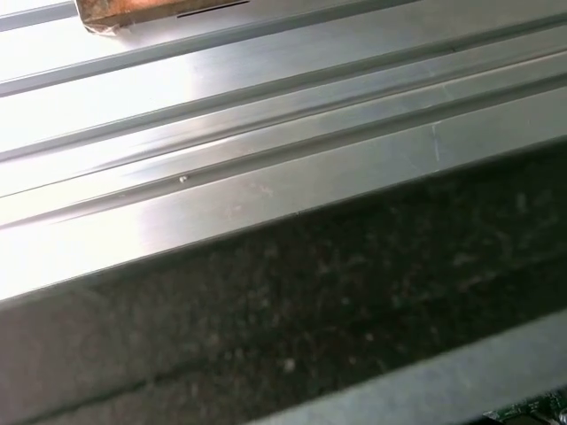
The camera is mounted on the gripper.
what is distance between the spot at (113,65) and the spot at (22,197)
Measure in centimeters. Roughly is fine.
9
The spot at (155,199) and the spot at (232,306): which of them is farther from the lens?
spot at (155,199)
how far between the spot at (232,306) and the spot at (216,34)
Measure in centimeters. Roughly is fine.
16
